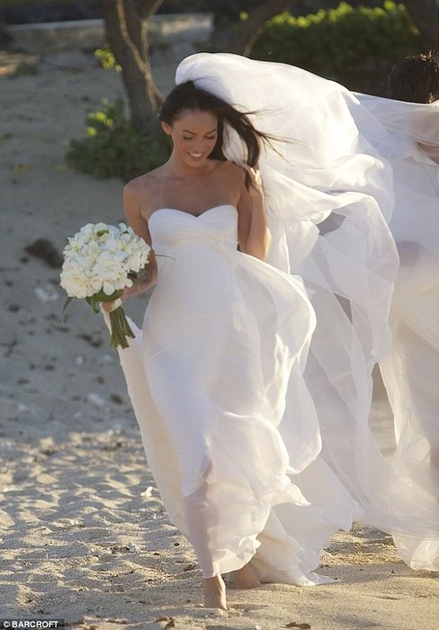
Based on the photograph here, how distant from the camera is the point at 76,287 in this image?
9.16 metres

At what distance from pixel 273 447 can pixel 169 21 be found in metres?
31.3

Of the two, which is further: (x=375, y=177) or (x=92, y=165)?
(x=92, y=165)

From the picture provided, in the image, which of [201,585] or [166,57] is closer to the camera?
[201,585]

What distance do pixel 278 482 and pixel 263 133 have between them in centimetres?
152

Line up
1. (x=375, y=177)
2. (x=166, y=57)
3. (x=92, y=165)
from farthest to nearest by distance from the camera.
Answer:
(x=166, y=57)
(x=92, y=165)
(x=375, y=177)

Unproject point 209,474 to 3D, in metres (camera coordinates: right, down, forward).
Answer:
(-0.04, 0.62, 9.01)

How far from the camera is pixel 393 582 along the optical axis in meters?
9.99

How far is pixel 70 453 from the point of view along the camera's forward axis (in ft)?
55.6

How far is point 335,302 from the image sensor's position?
419 inches

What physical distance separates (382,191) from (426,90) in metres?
0.56

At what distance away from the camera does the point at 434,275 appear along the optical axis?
1073 centimetres

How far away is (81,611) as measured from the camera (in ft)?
30.1

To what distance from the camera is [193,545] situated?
900 centimetres

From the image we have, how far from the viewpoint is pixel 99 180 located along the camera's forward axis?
26.1 meters

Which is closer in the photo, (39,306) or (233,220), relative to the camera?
(233,220)

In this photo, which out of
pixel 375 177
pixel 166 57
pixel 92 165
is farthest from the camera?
pixel 166 57

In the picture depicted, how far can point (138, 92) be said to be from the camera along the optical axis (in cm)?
2572

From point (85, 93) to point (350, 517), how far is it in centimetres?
2385

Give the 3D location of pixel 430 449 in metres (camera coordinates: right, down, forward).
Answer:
(0.98, 0.63, 10.84)

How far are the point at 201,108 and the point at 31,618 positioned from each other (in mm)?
2152

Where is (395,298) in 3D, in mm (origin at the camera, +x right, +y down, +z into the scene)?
(813, -77, 10781)

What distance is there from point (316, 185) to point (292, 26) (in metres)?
23.0
